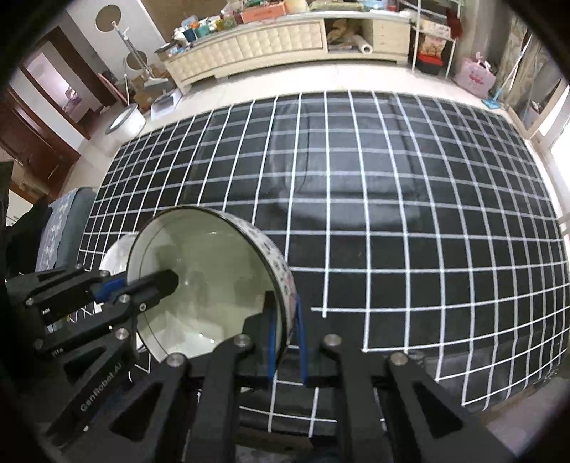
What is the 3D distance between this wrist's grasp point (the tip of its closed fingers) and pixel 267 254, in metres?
0.046

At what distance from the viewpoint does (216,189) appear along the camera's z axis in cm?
33.4

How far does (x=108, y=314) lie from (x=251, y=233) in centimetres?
9.3

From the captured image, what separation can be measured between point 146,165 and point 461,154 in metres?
0.649

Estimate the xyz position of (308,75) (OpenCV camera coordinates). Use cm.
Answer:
(14.8, -105.3, 108.4)

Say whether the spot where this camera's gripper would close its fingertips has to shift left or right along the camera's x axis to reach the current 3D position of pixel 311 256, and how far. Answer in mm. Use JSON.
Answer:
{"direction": "right", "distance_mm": 31}

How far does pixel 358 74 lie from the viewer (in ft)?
3.350

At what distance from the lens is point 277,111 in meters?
0.373

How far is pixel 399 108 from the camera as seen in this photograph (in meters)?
0.323

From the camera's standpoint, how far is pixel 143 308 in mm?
106

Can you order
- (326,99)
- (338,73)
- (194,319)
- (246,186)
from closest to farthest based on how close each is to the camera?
(194,319)
(246,186)
(326,99)
(338,73)

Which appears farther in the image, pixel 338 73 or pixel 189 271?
pixel 338 73

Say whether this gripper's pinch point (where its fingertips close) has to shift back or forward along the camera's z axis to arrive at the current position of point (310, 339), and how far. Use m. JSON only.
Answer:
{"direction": "back", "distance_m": 0.048}

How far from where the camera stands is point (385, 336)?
215 millimetres

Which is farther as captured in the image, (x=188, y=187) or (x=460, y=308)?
(x=188, y=187)

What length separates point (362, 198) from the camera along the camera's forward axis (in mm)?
278

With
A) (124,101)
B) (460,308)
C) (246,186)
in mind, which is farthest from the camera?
(124,101)

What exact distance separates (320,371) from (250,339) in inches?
1.16

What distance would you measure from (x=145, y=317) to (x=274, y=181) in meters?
0.255

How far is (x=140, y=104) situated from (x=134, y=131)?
386 millimetres

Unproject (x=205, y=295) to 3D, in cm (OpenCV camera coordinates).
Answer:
(-5.8, 3.9, 14.7)

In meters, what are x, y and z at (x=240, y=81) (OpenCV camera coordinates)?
(-0.317, -1.130, 1.204)

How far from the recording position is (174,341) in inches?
4.92

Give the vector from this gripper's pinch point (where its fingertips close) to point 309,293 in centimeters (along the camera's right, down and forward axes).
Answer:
(2.7, 2.5, 12.3)

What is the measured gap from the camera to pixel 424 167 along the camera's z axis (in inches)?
10.80

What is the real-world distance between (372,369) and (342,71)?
1.543 m

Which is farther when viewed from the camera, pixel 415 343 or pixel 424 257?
pixel 424 257
